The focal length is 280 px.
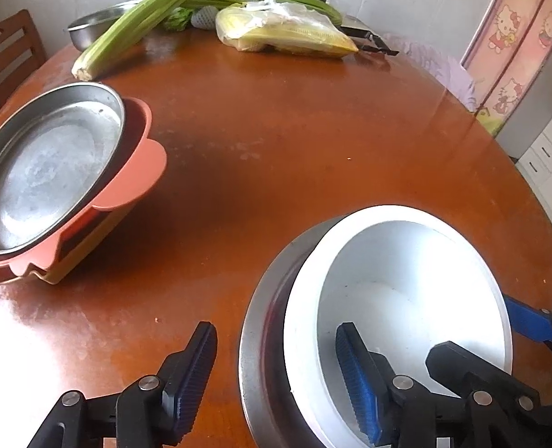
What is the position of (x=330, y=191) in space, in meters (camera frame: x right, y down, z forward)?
(0.041, -0.024, 0.206)

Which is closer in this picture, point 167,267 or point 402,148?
point 167,267

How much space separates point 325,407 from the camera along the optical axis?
0.065 meters

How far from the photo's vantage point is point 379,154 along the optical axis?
0.821 ft

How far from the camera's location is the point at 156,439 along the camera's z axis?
5.2cm

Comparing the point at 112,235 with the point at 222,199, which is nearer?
the point at 112,235

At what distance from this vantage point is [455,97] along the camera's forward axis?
0.471 m

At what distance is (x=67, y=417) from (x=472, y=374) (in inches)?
5.39

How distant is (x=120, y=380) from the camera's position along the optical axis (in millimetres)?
107

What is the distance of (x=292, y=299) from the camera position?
0.082 meters

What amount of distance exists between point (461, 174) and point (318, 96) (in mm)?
188

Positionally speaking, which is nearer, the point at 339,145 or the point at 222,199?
the point at 222,199

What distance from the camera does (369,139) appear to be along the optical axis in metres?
0.263

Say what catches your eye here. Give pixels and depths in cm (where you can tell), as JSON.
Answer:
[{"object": "round brown table", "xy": [307, 150], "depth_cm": 23.1}, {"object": "steel plate", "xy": [44, 172]}, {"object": "white bowl", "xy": [397, 273], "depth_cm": 13.2}, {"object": "wooden chair", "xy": [3, 55]}, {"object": "steel basin", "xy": [89, 25]}, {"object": "wider steel bowl", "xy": [257, 354]}]

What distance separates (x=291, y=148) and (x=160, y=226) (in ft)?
0.410

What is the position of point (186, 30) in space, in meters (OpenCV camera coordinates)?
(-0.166, -0.371, 0.416)

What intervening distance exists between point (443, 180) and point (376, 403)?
0.258 metres

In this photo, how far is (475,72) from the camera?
124.6 cm
